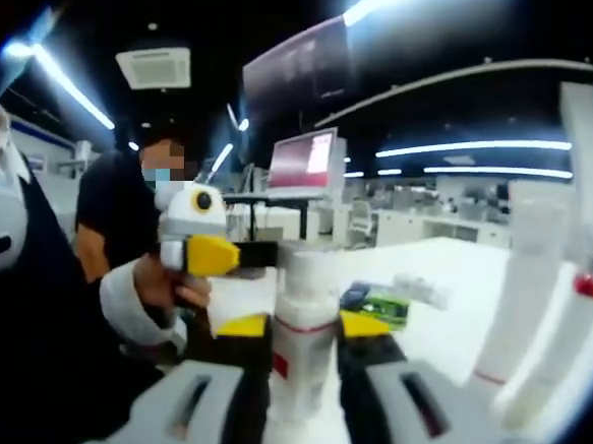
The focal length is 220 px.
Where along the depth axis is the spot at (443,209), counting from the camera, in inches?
172.2 in
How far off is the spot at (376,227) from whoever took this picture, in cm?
328.9 cm
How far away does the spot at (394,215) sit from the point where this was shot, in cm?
282.0 cm
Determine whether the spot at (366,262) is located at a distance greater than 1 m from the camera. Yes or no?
no
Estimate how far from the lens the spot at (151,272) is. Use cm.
19.8 cm
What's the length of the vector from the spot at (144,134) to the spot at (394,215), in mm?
5307 mm
